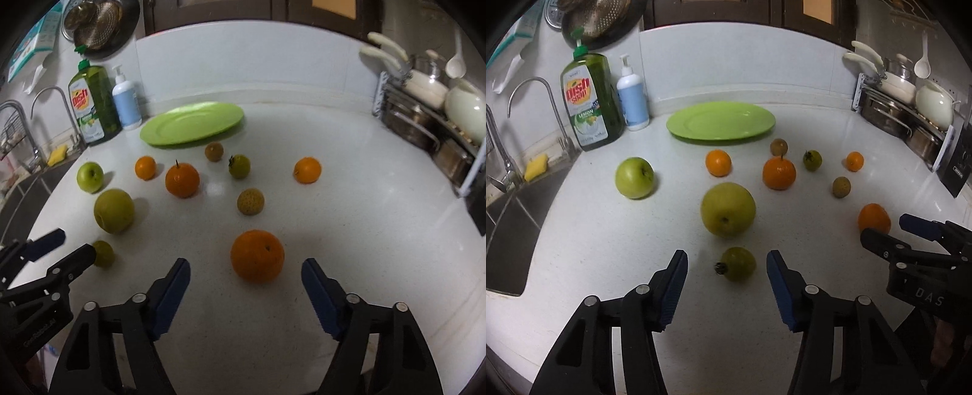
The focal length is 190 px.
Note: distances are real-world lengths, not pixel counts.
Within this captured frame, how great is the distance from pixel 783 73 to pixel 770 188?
0.44 m

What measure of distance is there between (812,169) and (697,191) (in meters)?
0.16

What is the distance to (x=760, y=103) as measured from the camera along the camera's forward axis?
1.575ft

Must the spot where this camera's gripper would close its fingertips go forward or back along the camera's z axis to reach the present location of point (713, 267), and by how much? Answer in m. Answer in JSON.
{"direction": "forward", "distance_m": 0.026}

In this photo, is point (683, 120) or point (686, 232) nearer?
point (686, 232)

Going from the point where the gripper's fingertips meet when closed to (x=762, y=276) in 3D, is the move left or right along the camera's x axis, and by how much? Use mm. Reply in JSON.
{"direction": "right", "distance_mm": 30}

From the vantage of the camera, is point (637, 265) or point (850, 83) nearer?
point (637, 265)

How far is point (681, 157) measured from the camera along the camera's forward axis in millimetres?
279

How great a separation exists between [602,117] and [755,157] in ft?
1.07

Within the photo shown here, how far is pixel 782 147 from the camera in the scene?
0.850 feet

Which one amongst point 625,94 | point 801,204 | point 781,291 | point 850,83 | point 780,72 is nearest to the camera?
point 781,291

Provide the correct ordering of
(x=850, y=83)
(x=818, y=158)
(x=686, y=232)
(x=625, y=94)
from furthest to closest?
(x=850, y=83)
(x=625, y=94)
(x=818, y=158)
(x=686, y=232)

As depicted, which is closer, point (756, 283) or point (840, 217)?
point (756, 283)

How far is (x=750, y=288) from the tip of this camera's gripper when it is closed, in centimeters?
4.0

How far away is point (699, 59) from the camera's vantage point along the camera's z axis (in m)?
0.36

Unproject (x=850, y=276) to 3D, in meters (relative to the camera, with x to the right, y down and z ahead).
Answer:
(0.118, 0.067, 0.141)

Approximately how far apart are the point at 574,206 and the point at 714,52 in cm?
46.2

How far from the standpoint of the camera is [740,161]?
0.872 feet

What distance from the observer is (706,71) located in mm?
392

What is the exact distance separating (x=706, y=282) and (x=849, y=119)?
2.042 feet

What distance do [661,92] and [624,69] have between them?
0.14 m

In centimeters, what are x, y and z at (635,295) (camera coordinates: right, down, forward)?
(-4.0, 3.9, 6.8)

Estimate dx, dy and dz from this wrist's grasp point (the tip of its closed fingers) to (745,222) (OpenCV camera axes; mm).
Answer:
(16, -21, 26)

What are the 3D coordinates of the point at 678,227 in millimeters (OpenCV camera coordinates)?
(-50, 22, 187)

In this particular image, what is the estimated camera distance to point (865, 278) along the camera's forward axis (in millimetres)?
137

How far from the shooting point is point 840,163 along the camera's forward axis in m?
0.27

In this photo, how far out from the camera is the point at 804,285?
7.8 centimetres
